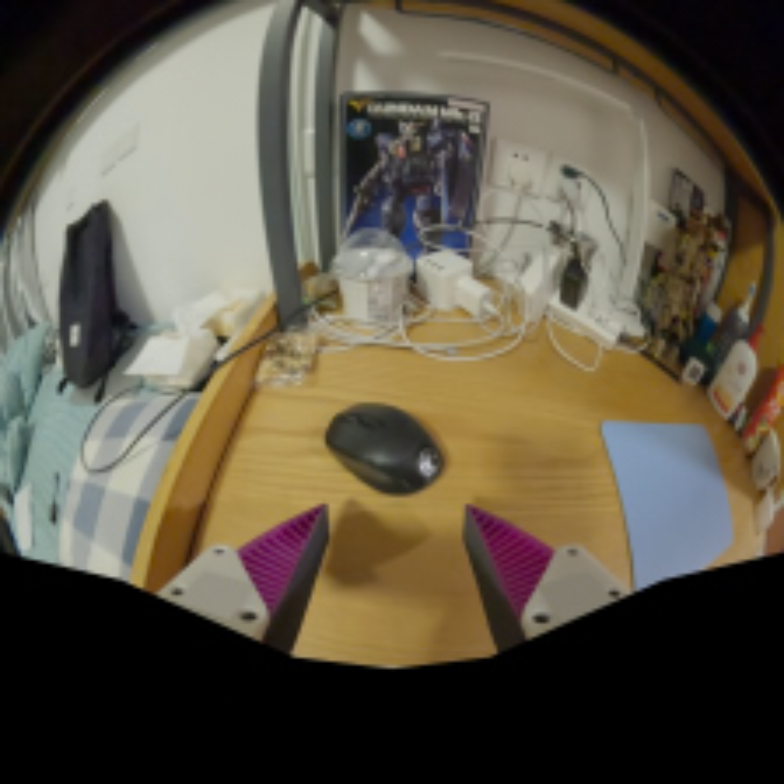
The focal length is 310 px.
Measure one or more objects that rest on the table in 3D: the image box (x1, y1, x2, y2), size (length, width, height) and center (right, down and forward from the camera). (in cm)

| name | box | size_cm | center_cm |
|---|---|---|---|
| black computer mouse | [326, 402, 444, 494] | [8.8, 6.1, 3.4] | [-0.8, 4.8, 24.2] |

